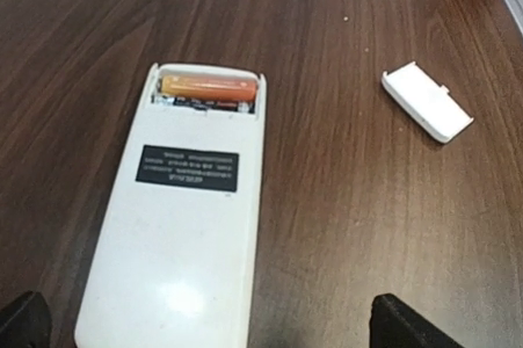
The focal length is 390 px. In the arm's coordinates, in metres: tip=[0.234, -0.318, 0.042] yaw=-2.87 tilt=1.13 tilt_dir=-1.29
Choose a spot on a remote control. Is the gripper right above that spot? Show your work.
Remote control: pixel (178, 258)
Where the gripper would land: (209, 330)
Gap right in the image ≈ -0.010 m
Gap up in the image ≈ 0.024 m
Image right, in the arm's axes = (cos(yaw), sin(yaw)) = (cos(-2.87), sin(-2.87)) = (-0.963, -0.268)
Image up, in the arm's axes = (-sin(yaw), cos(yaw)) = (0.268, -0.963)
Move = gap right × image right + gap up × image up = -0.010 × (-0.963, -0.268) + 0.024 × (0.268, -0.963) = (0.016, -0.020) m
New position = tip + move = (0.234, -0.318) + (0.016, -0.020) = (0.250, -0.338) m
Distance to move = √(0.016² + (-0.020)²) = 0.026 m
Lined up (within 0.02 m)? 0.026 ≥ 0.02, so no
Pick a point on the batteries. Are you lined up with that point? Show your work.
Batteries: pixel (206, 85)
Where the gripper would land: (209, 330)
Gap right in the image ≈ -0.001 m
Gap up in the image ≈ 0.104 m
Image right, in the arm's axes = (cos(yaw), sin(yaw)) = (cos(-2.87), sin(-2.87)) = (-0.963, -0.268)
Image up, in the arm's axes = (-sin(yaw), cos(yaw)) = (0.268, -0.963)
Move = gap right × image right + gap up × image up = -0.001 × (-0.963, -0.268) + 0.104 × (0.268, -0.963) = (0.029, -0.100) m
New position = tip + move = (0.234, -0.318) + (0.029, -0.100) = (0.263, -0.418) m
Distance to move = √(0.029² + (-0.100)²) = 0.104 m
Lined up (within 0.02 m)? 0.104 ≥ 0.02, so no
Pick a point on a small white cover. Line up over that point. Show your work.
Small white cover: pixel (427, 101)
Where the gripper would land: (209, 330)
Gap right in the image ≈ 0.115 m
Gap up in the image ≈ 0.107 m
Image right, in the arm's axes = (cos(yaw), sin(yaw)) = (cos(-2.87), sin(-2.87)) = (-0.963, -0.268)
Image up, in the arm's axes = (-sin(yaw), cos(yaw)) = (0.268, -0.963)
Move = gap right × image right + gap up × image up = 0.115 × (-0.963, -0.268) + 0.107 × (0.268, -0.963) = (-0.082, -0.134) m
New position = tip + move = (0.234, -0.318) + (-0.082, -0.134) = (0.152, -0.452) m
Distance to move = √((-0.082)² + (-0.134)²) = 0.157 m
Already lined up (within 0.02 m)? 0.157 ≥ 0.02, so no
